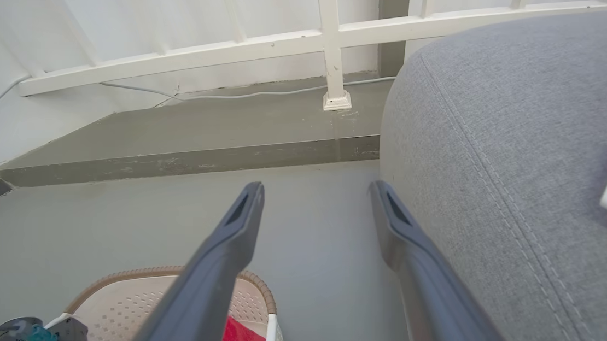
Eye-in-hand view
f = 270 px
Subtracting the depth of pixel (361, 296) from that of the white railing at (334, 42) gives 0.148 m.
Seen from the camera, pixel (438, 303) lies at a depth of 0.061 m.
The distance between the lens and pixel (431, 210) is 0.205 m.
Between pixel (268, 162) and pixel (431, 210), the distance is 0.480 m.
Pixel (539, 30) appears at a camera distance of 0.238 m.
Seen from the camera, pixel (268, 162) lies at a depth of 0.646 m.
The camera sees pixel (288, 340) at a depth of 0.396 m.
